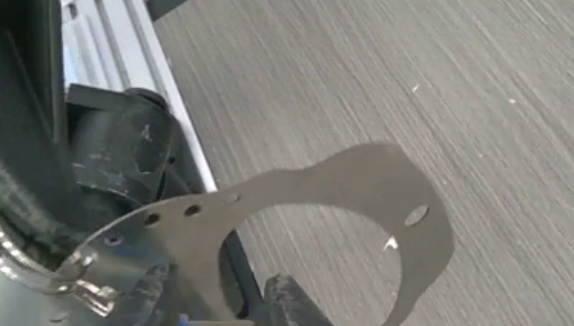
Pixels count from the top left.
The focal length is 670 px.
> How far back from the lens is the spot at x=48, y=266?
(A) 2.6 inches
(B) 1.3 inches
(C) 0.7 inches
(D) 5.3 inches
D
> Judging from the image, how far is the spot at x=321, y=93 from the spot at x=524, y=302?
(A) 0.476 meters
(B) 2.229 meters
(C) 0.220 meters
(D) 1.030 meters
C
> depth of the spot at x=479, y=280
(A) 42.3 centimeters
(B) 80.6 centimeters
A
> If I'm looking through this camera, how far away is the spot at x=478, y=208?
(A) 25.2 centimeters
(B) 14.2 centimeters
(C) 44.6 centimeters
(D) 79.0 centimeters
C
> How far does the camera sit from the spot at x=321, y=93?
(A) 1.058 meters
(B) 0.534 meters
B
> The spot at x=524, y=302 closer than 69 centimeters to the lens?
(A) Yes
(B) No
A
